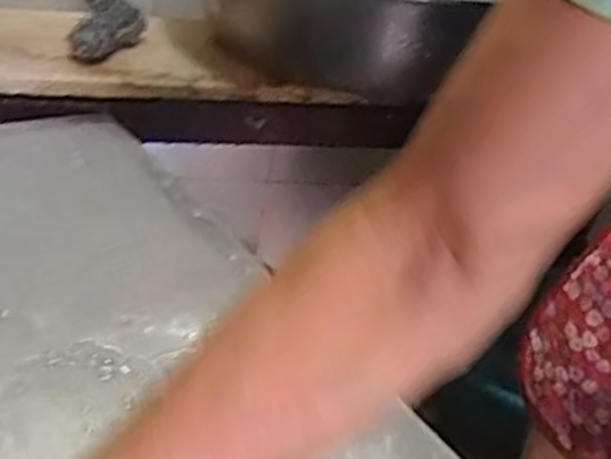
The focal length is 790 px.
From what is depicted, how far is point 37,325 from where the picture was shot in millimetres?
451

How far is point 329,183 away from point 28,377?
2.838 feet

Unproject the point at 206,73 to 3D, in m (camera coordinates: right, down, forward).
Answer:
(-0.095, -0.147, 0.739)

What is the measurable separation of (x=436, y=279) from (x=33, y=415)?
23.0 cm

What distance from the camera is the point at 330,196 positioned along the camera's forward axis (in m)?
1.25

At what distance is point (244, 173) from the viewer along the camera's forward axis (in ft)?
3.85

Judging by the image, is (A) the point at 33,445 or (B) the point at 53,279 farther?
(B) the point at 53,279

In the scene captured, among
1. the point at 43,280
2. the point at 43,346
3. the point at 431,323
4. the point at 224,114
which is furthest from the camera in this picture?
the point at 224,114

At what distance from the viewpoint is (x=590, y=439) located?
1.661 ft

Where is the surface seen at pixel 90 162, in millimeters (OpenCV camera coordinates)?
(-176, -55, 628)

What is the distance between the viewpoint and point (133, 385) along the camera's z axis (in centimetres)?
42.8

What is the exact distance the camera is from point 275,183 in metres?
1.20

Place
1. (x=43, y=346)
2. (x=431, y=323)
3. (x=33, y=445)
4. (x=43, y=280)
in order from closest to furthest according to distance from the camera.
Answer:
(x=431, y=323) < (x=33, y=445) < (x=43, y=346) < (x=43, y=280)

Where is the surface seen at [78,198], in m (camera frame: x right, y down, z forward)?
(-0.173, -0.024, 0.583)

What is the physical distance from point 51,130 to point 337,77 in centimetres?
28.4

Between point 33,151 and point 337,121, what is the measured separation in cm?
31.4

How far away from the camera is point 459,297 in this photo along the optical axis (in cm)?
29.0

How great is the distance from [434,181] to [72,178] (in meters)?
0.40

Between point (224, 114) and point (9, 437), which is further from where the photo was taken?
point (224, 114)

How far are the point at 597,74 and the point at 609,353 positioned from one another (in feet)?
0.98

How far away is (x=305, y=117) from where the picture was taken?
78.3 cm

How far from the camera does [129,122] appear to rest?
2.330 ft

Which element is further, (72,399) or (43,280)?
(43,280)
